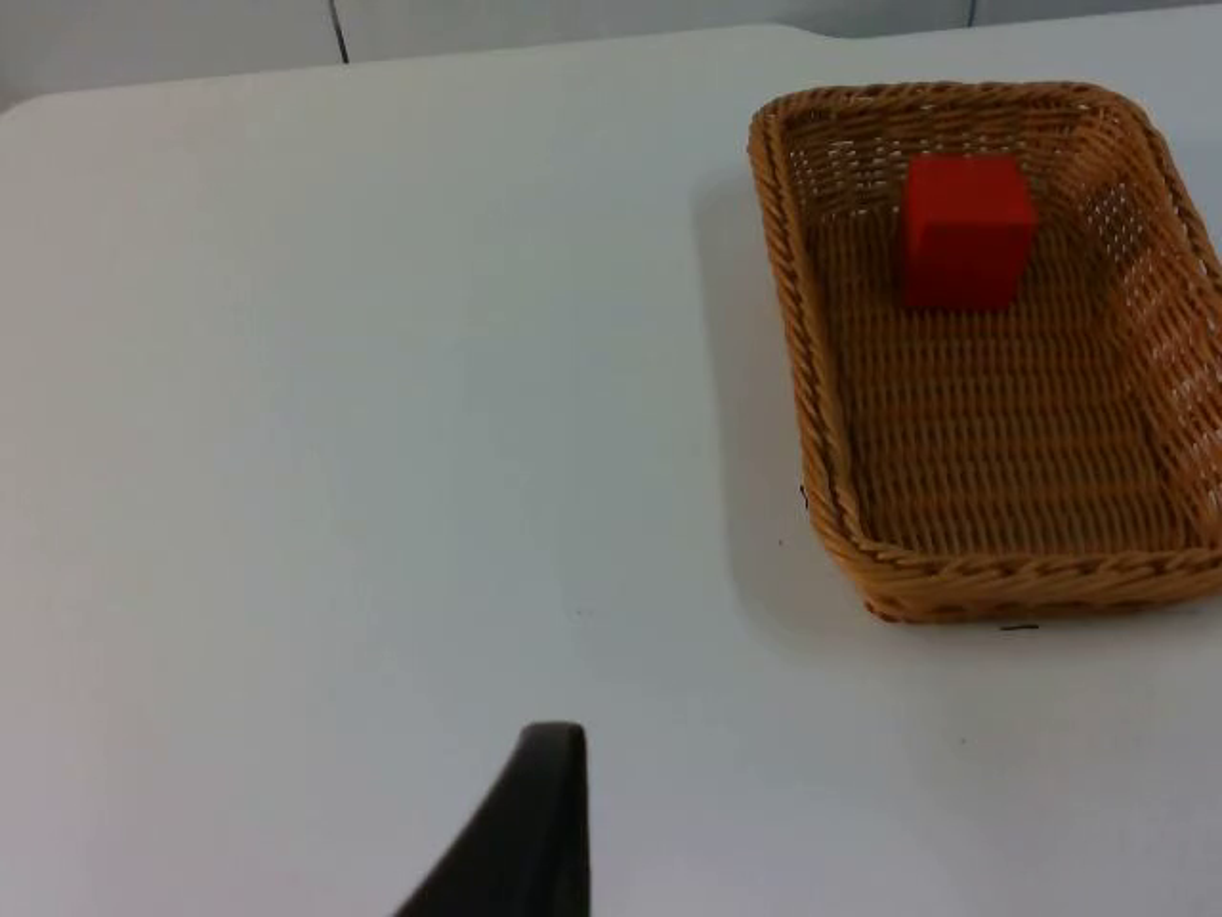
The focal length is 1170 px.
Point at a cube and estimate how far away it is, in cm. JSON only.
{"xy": [965, 214], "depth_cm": 50.7}
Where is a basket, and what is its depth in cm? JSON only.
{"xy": [1016, 463], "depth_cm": 48.8}
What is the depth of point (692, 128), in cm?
67.5
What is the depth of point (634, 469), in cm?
51.3
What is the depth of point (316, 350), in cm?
56.8
